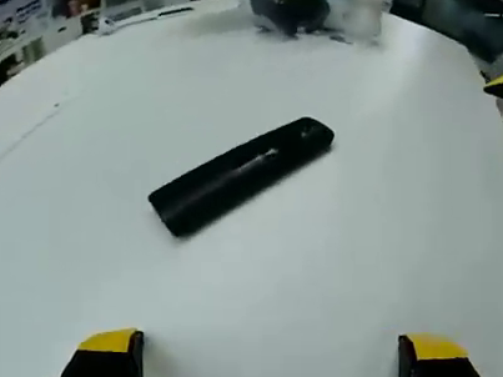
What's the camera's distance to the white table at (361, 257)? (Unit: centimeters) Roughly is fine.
around 16cm
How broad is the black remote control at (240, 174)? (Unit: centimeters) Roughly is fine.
around 4cm
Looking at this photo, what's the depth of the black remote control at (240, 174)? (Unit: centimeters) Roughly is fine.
around 18cm
